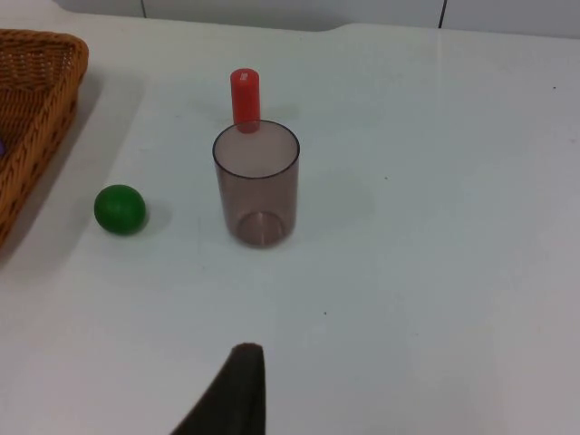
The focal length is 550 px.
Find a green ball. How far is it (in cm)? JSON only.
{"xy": [120, 209], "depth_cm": 47.9}
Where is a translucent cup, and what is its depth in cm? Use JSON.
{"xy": [256, 186], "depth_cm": 41.7}
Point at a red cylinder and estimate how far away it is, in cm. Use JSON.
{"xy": [245, 98], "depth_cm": 56.2}
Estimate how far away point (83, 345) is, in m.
0.432
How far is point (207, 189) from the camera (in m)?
0.543
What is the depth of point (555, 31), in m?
0.720
